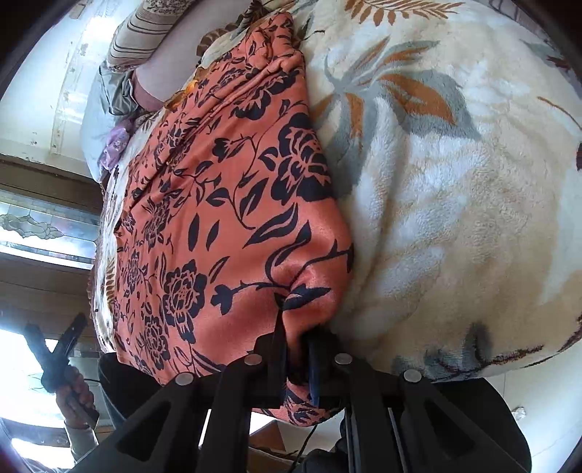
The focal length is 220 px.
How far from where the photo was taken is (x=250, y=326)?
0.484ft

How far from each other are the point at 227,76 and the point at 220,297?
11.96 inches

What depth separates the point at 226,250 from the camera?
0.567ft

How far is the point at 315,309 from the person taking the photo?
0.107 meters

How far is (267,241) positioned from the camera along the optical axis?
0.148 metres

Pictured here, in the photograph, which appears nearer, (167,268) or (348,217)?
(348,217)

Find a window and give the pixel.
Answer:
[43,233]

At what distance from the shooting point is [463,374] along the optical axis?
7.8cm

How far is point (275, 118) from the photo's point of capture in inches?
6.84

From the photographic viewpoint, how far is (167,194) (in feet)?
0.899

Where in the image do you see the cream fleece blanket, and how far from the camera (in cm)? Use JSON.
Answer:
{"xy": [454, 182], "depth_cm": 8.9}

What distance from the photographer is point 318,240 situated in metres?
0.125

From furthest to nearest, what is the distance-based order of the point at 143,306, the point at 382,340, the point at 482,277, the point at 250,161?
1. the point at 143,306
2. the point at 250,161
3. the point at 382,340
4. the point at 482,277

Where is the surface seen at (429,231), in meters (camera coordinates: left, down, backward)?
(-0.067, -0.011, -0.096)

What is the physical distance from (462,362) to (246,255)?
152 mm

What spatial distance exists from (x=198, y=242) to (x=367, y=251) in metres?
0.156

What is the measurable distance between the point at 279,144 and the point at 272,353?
5.83 inches

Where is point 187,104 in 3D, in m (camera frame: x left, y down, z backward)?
(0.187, -0.261, -0.297)

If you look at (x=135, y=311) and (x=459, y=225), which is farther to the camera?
(x=135, y=311)
